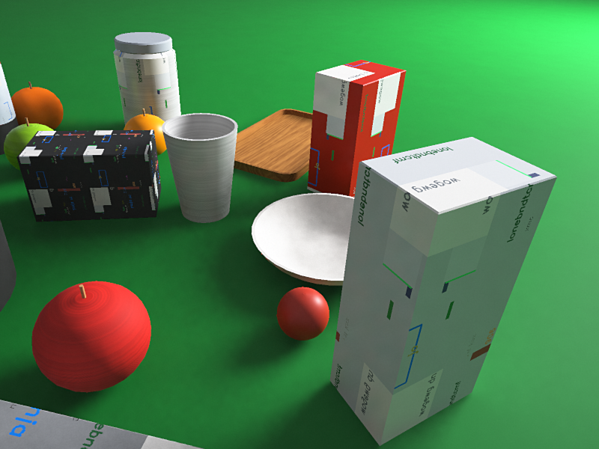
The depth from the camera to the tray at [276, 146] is 70.5 cm.
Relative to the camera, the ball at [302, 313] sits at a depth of 35.9 cm.
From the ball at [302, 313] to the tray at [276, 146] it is 39.6 cm.
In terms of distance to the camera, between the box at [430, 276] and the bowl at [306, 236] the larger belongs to the bowl.
